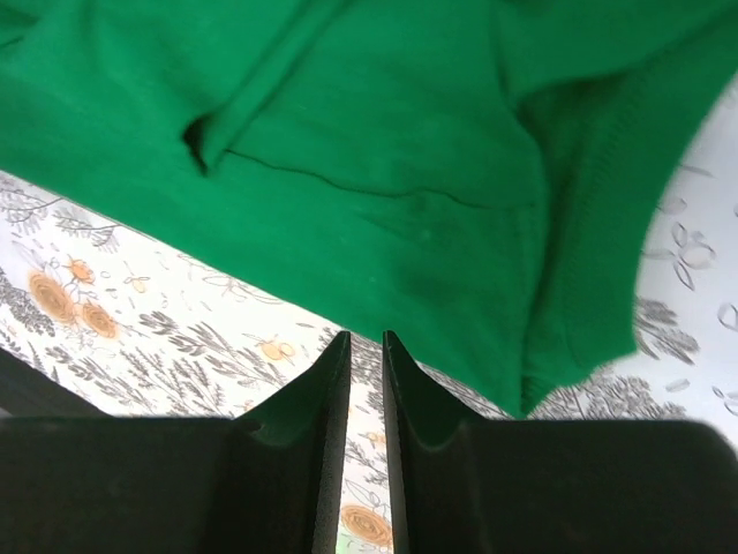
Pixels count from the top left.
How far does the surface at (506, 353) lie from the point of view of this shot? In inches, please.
about 6.5 inches
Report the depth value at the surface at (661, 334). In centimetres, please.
about 15.0 centimetres
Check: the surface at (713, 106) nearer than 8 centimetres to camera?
no
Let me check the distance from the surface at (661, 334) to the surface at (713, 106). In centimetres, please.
about 7.4 centimetres
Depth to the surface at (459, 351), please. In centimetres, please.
about 17.5 centimetres
